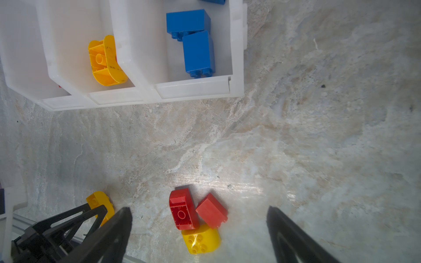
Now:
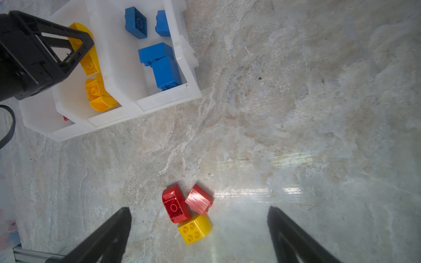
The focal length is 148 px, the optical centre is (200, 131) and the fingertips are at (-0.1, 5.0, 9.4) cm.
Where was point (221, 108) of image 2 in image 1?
[261, 113]
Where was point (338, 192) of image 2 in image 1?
[384, 242]
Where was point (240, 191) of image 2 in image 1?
[263, 212]
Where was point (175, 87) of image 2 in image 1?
[211, 78]
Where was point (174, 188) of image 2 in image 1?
[185, 194]
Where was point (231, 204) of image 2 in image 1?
[248, 223]
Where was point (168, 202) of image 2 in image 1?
[176, 207]
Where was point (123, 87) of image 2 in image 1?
[141, 63]
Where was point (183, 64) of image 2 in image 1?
[236, 49]
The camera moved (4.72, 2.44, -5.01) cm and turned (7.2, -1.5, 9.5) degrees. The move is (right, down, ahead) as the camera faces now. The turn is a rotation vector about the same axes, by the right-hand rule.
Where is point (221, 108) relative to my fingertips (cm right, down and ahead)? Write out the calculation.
In image 1: (261, 113)
Lens distortion: small
Without the rotation = (261, 113) rotated by (-7.2, 1.5, -9.5) degrees = (263, 121)
Disparity in x = 263 - 221 = 42 px
Pixels from centre = 263 - 200 = 63 px
Depth = (focal length * move right - pixels from centre * move ahead) / disparity = (148 * 4.72 - 63 * (-5.01)) / 42 = (698.56 - (-315.63)) / 42 = 1014.19 / 42 = 24.1 cm
Right of the camera: about 3.5 cm
Down from the camera: about -3.6 cm
Offset = (right, down, depth) - fingertips = (3.5, -3.6, 24.1) - (-0.1, 5.0, 9.4) = (3.6, -8.6, 14.7) cm
Between the fingers? no
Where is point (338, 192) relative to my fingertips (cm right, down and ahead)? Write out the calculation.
In image 1: (384, 242)
Lens distortion: small
Without the rotation = (384, 242) rotated by (-7.2, 1.5, -9.5) degrees = (434, 241)
Disparity in x = 434 - 338 = 96 px
Pixels from centre = 434 - 200 = 234 px
Depth = (focal length * move right - pixels from centre * move ahead) / disparity = (148 * 4.72 - 234 * (-5.01)) / 96 = (698.56 - (-1172.34)) / 96 = 1870.9 / 96 = 19.5 cm
Right of the camera: about 18.4 cm
Down from the camera: about 7.6 cm
Offset = (right, down, depth) - fingertips = (18.4, 7.6, 19.5) - (-0.1, 5.0, 9.4) = (18.5, 2.6, 10.1) cm
Between the fingers? no
